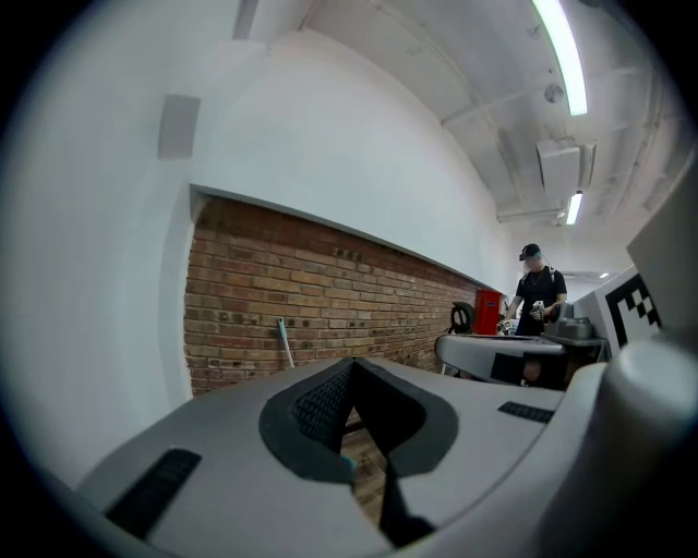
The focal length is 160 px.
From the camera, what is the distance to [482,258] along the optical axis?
180.9cm

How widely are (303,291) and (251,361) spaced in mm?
440

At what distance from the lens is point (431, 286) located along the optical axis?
1.40 metres

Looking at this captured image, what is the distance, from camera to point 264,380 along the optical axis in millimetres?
73

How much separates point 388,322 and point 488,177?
2.74 metres

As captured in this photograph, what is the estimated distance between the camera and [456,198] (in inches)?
54.30

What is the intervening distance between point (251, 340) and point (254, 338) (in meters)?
0.02

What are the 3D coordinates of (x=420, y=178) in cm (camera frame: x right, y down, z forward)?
(51.4, -73.9, 105.9)

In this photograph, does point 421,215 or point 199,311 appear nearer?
point 199,311

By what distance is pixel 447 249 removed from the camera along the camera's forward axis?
4.164 ft

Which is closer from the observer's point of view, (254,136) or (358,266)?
(254,136)

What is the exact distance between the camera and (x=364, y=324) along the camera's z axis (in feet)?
3.37

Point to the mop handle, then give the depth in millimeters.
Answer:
(285,341), 729 millimeters

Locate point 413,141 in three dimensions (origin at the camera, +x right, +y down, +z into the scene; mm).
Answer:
(492, -1071, 1024)

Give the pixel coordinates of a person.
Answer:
(536, 296)

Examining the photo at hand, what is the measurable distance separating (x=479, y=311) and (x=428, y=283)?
2.473 ft

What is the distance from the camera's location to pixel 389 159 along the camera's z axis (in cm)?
89.4

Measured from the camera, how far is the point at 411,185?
1.00m

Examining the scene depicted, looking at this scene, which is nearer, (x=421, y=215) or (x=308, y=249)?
(x=308, y=249)
